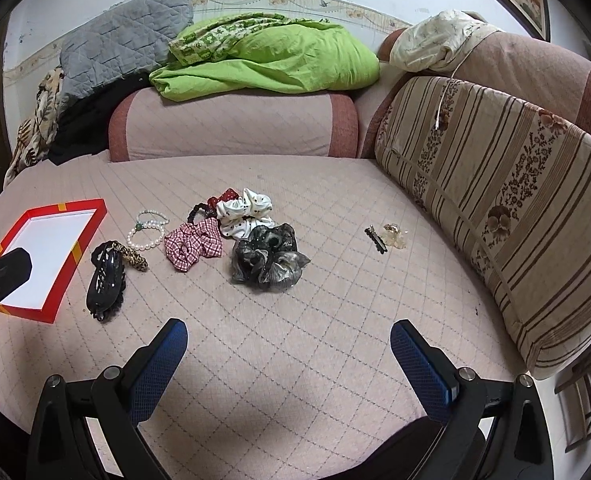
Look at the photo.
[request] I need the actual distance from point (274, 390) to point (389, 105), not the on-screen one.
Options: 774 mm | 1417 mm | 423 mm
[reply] 774 mm
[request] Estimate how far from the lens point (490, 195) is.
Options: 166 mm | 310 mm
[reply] 310 mm
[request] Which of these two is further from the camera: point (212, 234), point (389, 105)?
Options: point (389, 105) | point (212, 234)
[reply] point (389, 105)
